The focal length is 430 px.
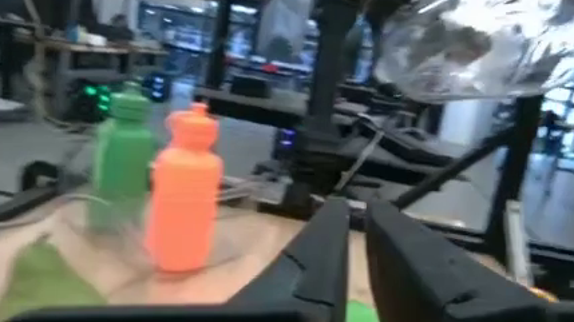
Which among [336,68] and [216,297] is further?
[336,68]

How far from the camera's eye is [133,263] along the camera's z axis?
529 millimetres

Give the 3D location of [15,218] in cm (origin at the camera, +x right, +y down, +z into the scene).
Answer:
(-35.1, 7.4, 58.9)

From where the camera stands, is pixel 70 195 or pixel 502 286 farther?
pixel 70 195

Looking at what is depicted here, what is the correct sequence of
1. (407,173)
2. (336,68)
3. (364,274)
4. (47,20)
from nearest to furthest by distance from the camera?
(364,274), (336,68), (407,173), (47,20)

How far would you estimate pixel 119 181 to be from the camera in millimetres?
561

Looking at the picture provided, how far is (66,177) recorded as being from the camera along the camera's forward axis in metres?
0.694

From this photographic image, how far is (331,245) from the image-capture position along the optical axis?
0.259 feet

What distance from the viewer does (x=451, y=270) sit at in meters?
0.067

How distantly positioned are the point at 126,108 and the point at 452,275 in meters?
0.557

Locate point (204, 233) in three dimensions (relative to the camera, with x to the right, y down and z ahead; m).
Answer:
(-0.097, 0.085, 0.527)

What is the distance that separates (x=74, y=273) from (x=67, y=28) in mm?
4639

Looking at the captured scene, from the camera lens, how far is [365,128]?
49.23 inches

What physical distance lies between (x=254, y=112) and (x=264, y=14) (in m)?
0.259

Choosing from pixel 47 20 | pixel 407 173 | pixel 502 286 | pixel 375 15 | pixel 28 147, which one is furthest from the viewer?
pixel 47 20

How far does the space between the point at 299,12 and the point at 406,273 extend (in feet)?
4.545

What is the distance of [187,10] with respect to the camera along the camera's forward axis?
5134mm

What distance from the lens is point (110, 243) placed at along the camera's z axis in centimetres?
56.6

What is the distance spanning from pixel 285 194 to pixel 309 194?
0.143ft

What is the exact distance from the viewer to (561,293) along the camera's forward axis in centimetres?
74.1

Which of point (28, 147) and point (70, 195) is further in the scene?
point (28, 147)

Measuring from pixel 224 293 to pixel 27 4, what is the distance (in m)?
4.555

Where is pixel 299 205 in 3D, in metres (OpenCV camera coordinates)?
(0.023, 0.077, 0.770)
